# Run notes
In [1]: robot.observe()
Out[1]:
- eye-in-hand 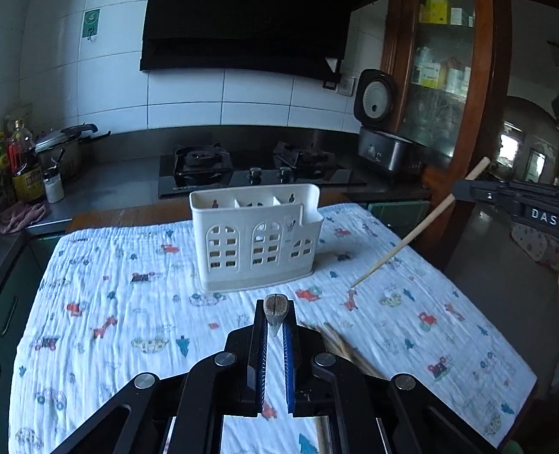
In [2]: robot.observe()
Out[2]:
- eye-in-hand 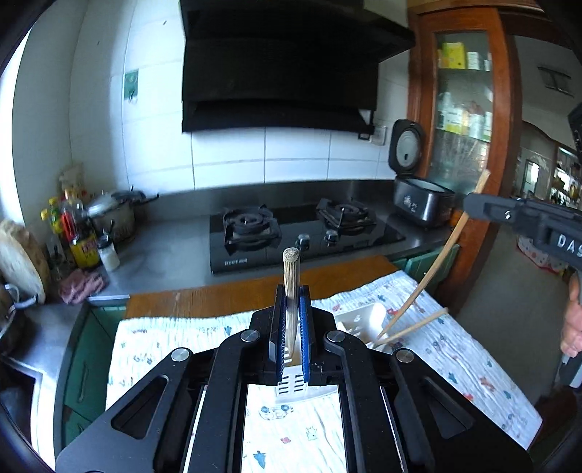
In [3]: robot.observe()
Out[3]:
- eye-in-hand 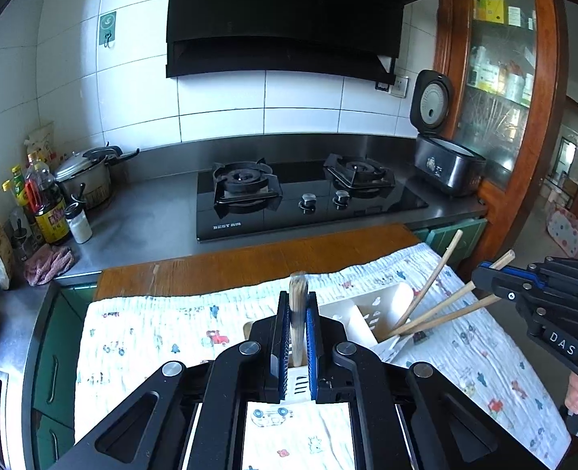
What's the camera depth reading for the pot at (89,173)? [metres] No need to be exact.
~0.61 m.

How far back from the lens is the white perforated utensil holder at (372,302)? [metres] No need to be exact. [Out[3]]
~0.28 m.

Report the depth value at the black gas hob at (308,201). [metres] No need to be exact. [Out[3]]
~0.70 m.

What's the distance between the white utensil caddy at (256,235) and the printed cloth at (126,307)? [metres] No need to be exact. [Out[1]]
~0.23 m.

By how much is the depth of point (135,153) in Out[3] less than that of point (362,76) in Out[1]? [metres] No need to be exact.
0.31 m.

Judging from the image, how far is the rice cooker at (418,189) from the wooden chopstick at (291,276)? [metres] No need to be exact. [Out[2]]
~1.00 m.

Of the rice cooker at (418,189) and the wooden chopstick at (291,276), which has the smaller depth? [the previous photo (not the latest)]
The wooden chopstick.

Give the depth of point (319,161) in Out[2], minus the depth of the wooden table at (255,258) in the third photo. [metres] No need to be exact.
0.55 m.

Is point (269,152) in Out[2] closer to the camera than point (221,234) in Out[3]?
No.

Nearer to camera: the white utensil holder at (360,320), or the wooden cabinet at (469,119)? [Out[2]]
The white utensil holder.

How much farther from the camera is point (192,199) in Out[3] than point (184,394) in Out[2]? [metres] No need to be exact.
0.68 m.

